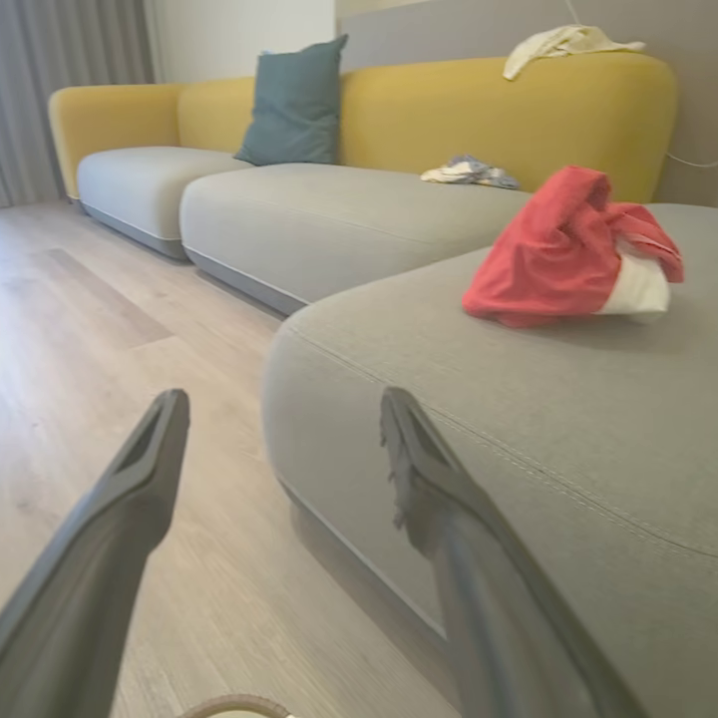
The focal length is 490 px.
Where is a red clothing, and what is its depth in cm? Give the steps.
Position in the image: (552, 255)
Edge pixels: (510, 223), (628, 317)
Apparent size = √((628 - 510)² + (317 - 223)²) = 151 px
Actual size ≈ 14.2 cm
Distance = focal length × actual size / apparent size = 490 × 14.2 / 151 = 46.1 cm
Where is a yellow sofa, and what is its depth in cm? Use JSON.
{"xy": [512, 110], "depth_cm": 127.0}
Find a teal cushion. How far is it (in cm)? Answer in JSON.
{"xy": [292, 106], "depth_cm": 176.1}
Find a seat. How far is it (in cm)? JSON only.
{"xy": [661, 450], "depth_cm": 35.0}
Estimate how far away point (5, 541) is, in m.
0.74
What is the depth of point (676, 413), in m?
0.38
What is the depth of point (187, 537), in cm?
74.3
